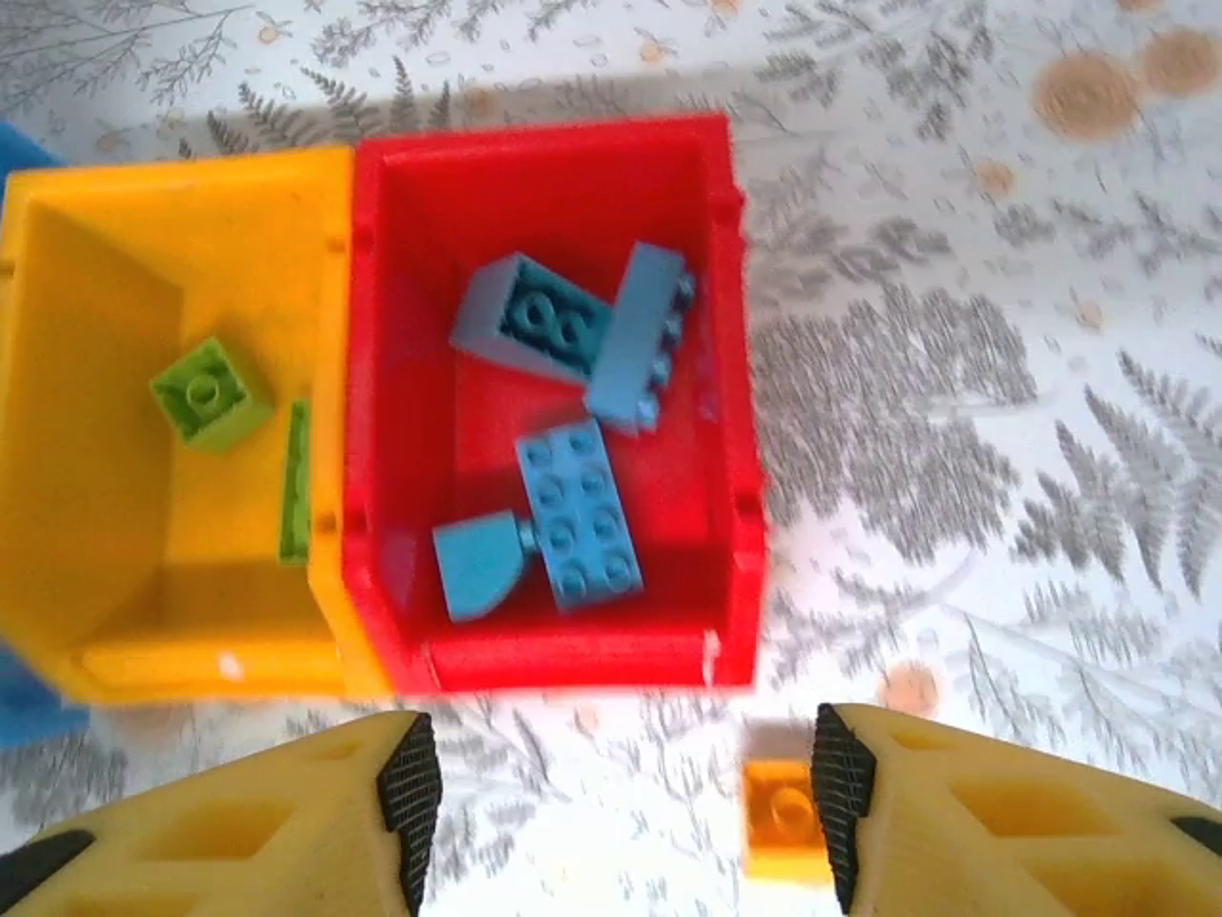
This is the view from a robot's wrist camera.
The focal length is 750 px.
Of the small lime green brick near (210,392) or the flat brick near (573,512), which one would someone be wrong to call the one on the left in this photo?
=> The flat brick
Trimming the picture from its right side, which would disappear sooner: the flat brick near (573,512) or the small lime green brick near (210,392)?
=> The flat brick
